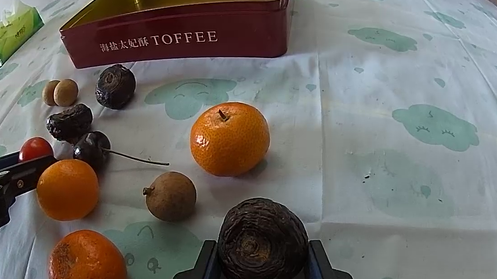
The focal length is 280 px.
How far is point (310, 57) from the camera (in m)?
0.214
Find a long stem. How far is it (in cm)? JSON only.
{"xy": [103, 149], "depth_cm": 15.6}
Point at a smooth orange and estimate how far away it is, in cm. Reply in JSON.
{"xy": [229, 137], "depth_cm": 13.2}
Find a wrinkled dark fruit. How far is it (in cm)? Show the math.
Position in the image: (262, 238)
Opposite edges: (219, 257), (303, 227)
Size in pixels = √((303 - 219)² + (257 - 227)²) = 89 px
Actual size ≈ 3.7 cm
Distance from the camera = focal length × actual size / size in pixels = 280 × 3.7 / 89 = 11.6 cm
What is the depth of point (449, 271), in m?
0.116
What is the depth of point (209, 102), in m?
0.187
